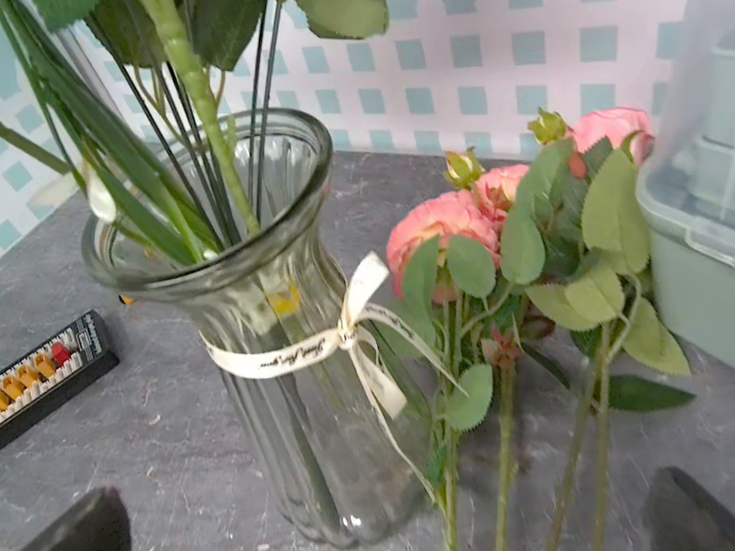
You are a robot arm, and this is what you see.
Operator: Now determine: point x=716, y=375 or point x=386, y=139, which is farther from the camera?
Robot: point x=386, y=139
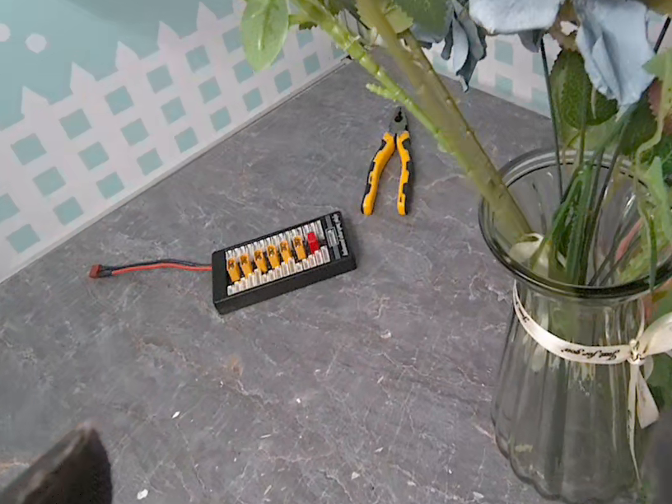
Operator: Now determine: point x=602, y=306 or point x=368, y=448, which is farther from the camera?
Robot: point x=368, y=448
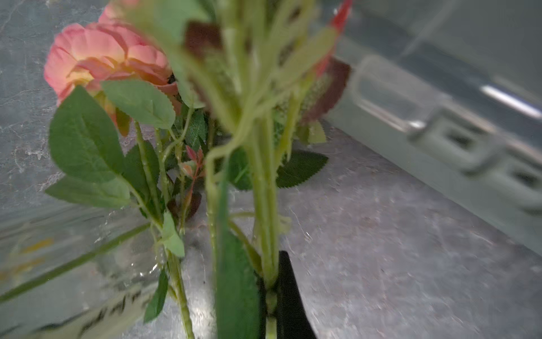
Operator: Now determine: point x=108, y=68 or point x=309, y=224, which is farther from the camera?
Robot: point x=309, y=224
